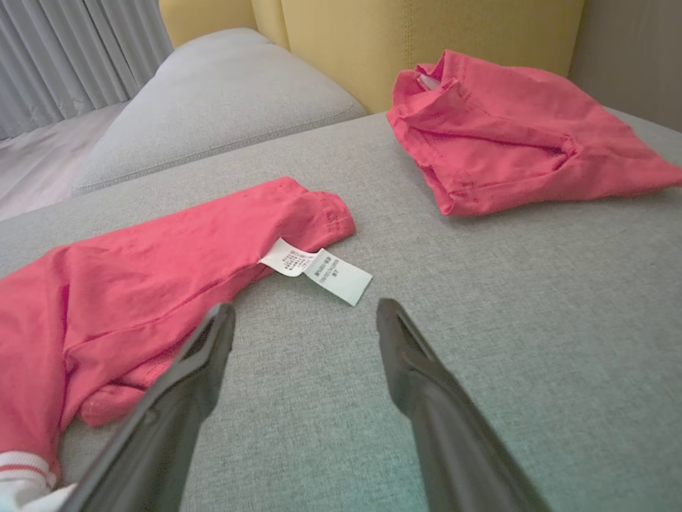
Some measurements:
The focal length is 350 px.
| the yellow backrest at pixel column 414, row 35 depth (from camera) | 55.1 centimetres. |
| greater camera distance (the label at pixel column 317, row 269, the surface at column 56, row 477) | The label at pixel column 317, row 269. |
| depth at the surface at column 424, row 387 | 7.7 centimetres. |
| which nearer the surface at column 69, row 463 vs the surface at column 139, row 121 | The surface at column 69, row 463. |
| range to the surface at column 87, row 64 | 299.9 centimetres. |
| more remote of the surface at column 87, row 136 and the surface at column 276, row 239 | The surface at column 87, row 136. |
